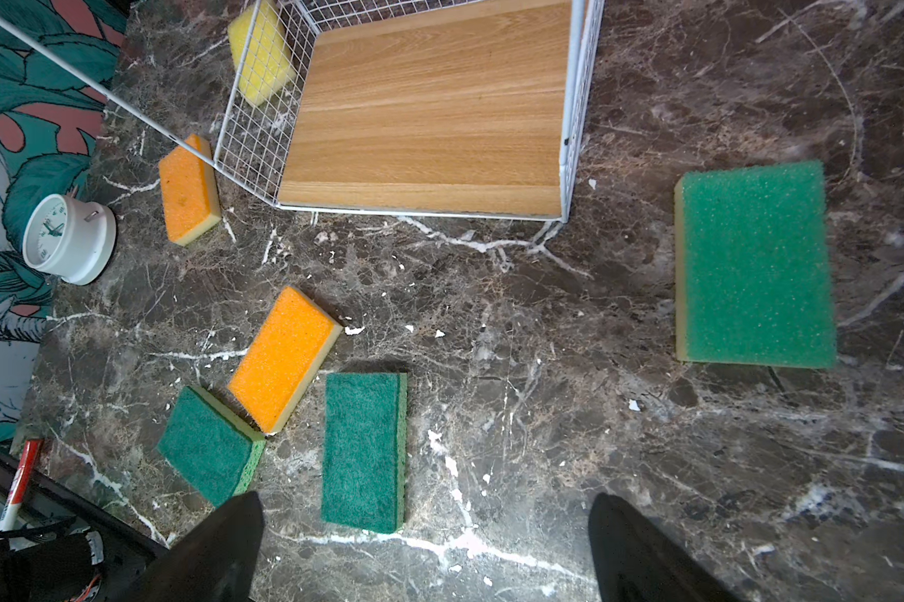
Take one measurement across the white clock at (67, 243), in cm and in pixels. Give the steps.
Real size ~ 10.1 cm
Endpoints: (55, 276), (83, 202)
Size in the image = sqrt((83 - 55)**2 + (276 - 202)**2) = 79 px
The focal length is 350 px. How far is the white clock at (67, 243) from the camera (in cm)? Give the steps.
Depth = focal length * real size / size in the image = 350 * 10.1 / 79 = 44.7 cm
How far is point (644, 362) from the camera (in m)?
0.244
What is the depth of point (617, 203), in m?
0.266
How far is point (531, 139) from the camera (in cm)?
28.6
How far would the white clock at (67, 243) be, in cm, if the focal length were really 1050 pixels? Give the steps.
Depth = focal length * real size / size in the image = 1050 * 10.1 / 79 = 134.2 cm
